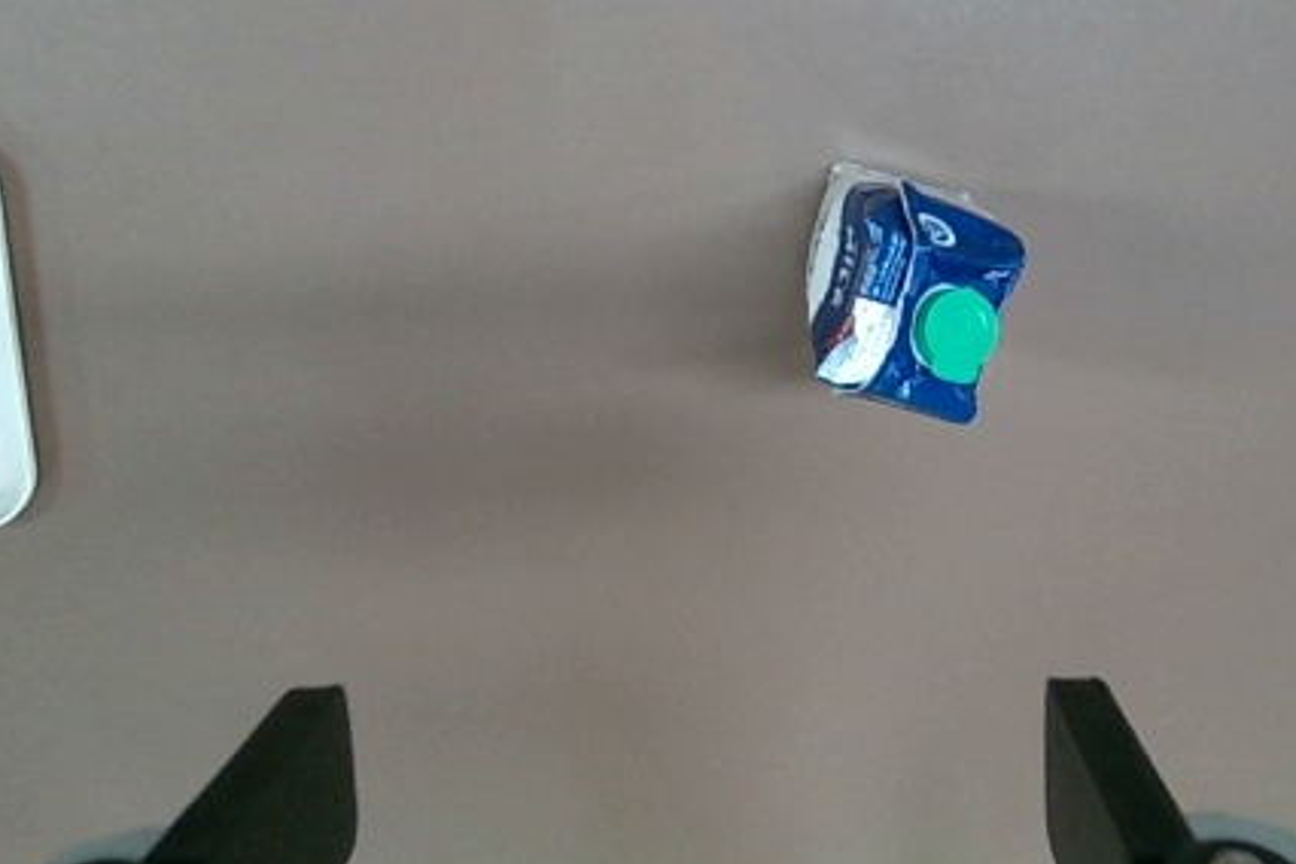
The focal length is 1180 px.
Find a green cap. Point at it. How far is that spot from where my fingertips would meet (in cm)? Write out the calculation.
Where the fingertips would meet: at (699, 701), depth ≈ 16.4 cm
Green cap: at (956, 327), depth ≈ 43.9 cm
Ahead = object depth - fingertip depth = 43.9 - 16.4 = 27.5 cm
Right of the fingertips ≈ 7.8 cm
Down from the fingertips ≈ -4.0 cm
Total distance = √(ahead² + right² + down²) = √(27.5² + 7.8² + (-4.0)²) = 28.9 cm
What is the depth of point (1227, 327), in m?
0.641
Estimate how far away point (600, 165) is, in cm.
62.7
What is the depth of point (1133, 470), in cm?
65.4
